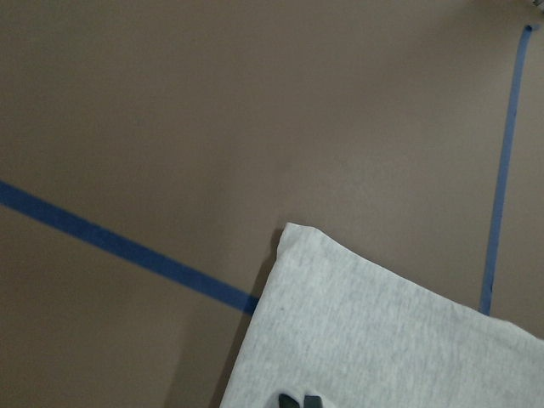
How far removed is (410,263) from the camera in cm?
26.9

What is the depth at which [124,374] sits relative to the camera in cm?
19.4

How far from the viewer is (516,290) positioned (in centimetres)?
29.6

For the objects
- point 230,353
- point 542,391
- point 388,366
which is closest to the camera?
point 230,353

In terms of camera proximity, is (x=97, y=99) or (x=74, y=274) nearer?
(x=74, y=274)

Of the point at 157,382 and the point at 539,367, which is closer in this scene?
the point at 157,382

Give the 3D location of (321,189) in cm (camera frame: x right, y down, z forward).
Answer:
(3.2, -1.1, 25.8)

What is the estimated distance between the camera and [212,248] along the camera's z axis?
0.224 meters

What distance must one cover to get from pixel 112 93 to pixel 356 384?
22.0cm

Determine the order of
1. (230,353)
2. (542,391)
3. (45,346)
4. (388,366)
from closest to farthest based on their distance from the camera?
(45,346), (230,353), (388,366), (542,391)

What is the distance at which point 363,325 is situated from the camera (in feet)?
0.793

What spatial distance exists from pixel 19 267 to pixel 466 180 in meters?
0.299

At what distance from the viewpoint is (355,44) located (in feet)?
0.990

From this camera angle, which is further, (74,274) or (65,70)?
(65,70)

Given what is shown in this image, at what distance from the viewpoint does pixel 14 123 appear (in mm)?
205

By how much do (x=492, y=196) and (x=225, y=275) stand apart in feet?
0.733

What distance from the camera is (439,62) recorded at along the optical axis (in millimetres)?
329

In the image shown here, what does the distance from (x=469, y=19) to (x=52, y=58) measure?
34.3cm

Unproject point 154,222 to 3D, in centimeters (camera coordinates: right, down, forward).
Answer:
(-6.5, 0.9, 21.7)

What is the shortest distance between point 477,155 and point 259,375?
0.786ft

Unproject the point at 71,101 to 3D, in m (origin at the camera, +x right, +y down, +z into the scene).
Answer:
(-0.111, -0.058, 0.218)

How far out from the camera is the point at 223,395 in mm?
206

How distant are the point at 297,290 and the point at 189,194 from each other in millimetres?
84
